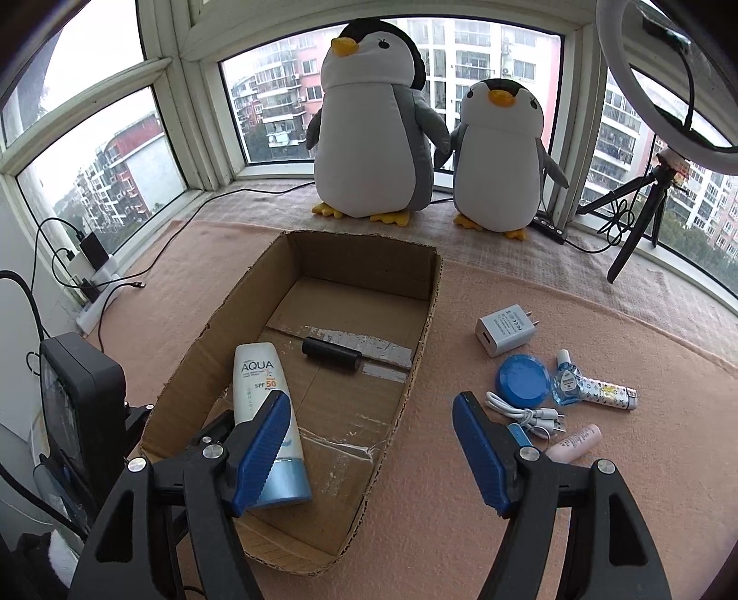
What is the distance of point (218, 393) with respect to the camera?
22.9 centimetres

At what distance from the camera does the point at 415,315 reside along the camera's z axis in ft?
0.880

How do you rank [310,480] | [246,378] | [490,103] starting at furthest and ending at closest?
[490,103], [246,378], [310,480]

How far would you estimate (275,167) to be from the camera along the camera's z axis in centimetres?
53.8

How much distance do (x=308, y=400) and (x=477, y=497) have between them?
156mm

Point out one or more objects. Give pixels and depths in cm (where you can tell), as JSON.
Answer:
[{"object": "open brown cardboard box", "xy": [417, 333]}, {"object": "black cylinder", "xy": [331, 355], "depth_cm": 23.7}, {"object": "blue cap", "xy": [283, 484], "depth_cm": 15.4}]

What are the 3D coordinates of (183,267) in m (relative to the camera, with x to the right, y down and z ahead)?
(-0.294, -0.084, 0.373)

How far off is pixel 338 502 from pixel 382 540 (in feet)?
0.140

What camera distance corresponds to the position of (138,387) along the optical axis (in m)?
0.245

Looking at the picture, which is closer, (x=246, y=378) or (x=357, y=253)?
(x=246, y=378)

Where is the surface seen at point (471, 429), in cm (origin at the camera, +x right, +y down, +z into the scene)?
(3.5, 3.8, 8.9)

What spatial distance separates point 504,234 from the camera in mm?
351

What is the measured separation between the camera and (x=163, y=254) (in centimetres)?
41.1

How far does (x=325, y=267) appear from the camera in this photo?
298mm

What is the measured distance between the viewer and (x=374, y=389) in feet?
0.748

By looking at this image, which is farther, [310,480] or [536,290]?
[536,290]

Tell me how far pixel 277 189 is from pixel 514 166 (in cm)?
42.7

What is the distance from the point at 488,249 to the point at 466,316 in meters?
0.123
